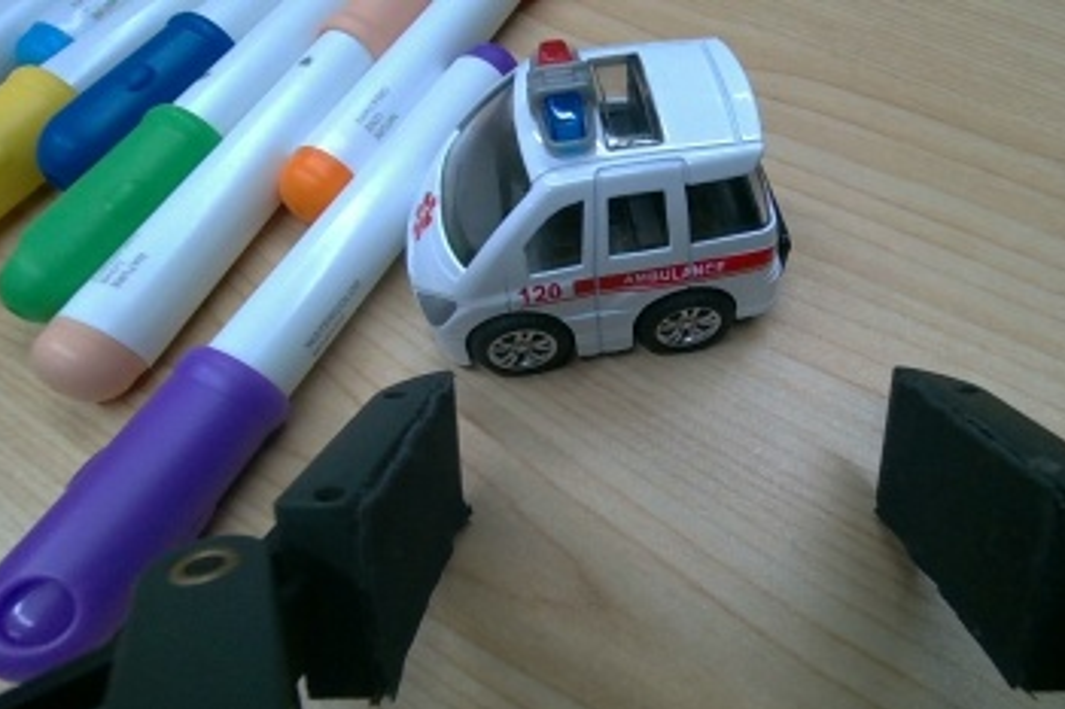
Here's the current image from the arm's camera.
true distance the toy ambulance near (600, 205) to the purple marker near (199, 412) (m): 0.066
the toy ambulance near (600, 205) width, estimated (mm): 57
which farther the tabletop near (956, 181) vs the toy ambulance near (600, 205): tabletop
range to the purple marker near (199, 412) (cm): 9.6
